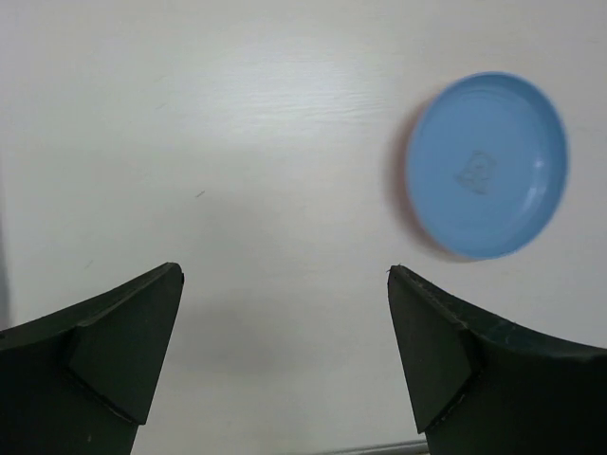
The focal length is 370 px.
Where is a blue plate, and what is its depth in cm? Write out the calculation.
Pixel: (487, 155)
Endpoints: (487, 73), (487, 258)
Apparent size = 258 - 73 = 185 px
Physical size ≈ 19.7 cm
Distance from the camera = focal length × physical size / apparent size = 370 × 19.7 / 185 = 39.4 cm
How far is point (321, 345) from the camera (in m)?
0.427
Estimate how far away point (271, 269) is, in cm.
40.8
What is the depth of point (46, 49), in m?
0.350
